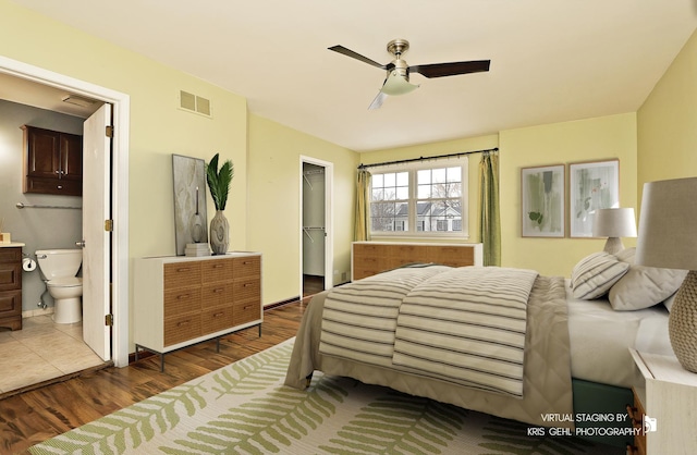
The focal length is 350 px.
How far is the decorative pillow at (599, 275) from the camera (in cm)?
196.1
